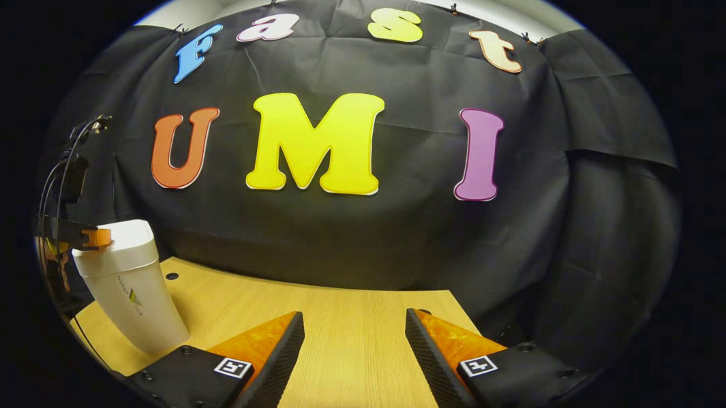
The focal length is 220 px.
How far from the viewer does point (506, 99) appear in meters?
0.519

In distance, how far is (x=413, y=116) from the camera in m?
0.529

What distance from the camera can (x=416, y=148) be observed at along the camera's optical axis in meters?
0.538

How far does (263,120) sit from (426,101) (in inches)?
17.56

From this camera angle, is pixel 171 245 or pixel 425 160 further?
pixel 171 245

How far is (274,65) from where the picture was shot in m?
0.507

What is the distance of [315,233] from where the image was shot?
58.8cm

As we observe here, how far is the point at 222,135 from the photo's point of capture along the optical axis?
1.761 feet

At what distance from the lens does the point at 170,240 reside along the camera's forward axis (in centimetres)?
60.3

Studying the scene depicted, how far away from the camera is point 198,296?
464mm

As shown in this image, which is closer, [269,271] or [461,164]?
[461,164]

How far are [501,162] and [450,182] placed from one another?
18.9cm

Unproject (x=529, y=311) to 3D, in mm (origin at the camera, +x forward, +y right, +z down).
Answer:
(641, 739, 512)

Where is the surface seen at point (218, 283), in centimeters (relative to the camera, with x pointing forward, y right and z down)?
(56.1, -47.4, 28.7)

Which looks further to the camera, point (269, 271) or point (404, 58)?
point (269, 271)

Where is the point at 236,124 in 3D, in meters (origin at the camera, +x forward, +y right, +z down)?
(0.530, -0.367, -0.274)

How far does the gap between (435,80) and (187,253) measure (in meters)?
1.077

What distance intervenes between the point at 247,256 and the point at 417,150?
618 mm

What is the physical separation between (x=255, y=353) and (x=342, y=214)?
495mm

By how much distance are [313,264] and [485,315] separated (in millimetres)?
720

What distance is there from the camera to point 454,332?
101mm
